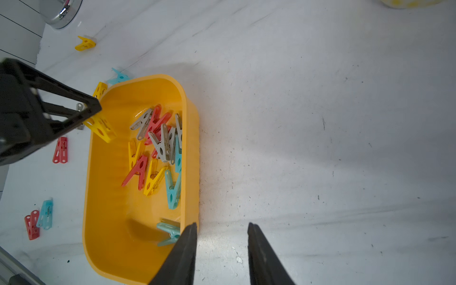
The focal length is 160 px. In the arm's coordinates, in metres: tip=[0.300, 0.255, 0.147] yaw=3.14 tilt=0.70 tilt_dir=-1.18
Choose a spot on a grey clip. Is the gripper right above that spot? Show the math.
Grey clip: at (141, 123)
Where the gripper would land: (253, 200)
Offset right in the image ≈ -0.190 m
Offset up in the image ≈ 0.114 m
Image right, in the arm's axes = (cos(yaw), sin(yaw)) = (cos(3.14), sin(3.14)) = (-1.000, 0.002)
Image up, in the arm's axes = (-sin(yaw), cos(yaw)) = (-0.002, -1.000)
Move = offset right × image right + offset up × image up = -0.190 × (-1.000, 0.002) + 0.114 × (-0.002, -1.000) = (0.190, -0.114) m
Target = tip + move = (0.300, 0.255) + (0.190, -0.114) = (0.490, 0.141) m
Length of the move = √(0.190² + (-0.114)²) = 0.222 m
Lined up (within 0.02 m)? 0.222 ≥ 0.02, so no
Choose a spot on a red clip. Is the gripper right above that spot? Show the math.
Red clip: at (60, 154)
Where the gripper would land: (253, 200)
Offset right in the image ≈ -0.418 m
Offset up in the image ≈ 0.067 m
Image right, in the arm's axes = (cos(yaw), sin(yaw)) = (cos(3.14), sin(3.14)) = (-1.000, 0.002)
Image up, in the arm's axes = (-sin(yaw), cos(yaw)) = (-0.002, -1.000)
Move = offset right × image right + offset up × image up = -0.418 × (-1.000, 0.002) + 0.067 × (-0.002, -1.000) = (0.418, -0.068) m
Target = tip + move = (0.300, 0.255) + (0.418, -0.068) = (0.718, 0.187) m
Length of the move = √(0.418² + (-0.068)²) = 0.423 m
Lined up (within 0.02 m)? 0.423 ≥ 0.02, so no
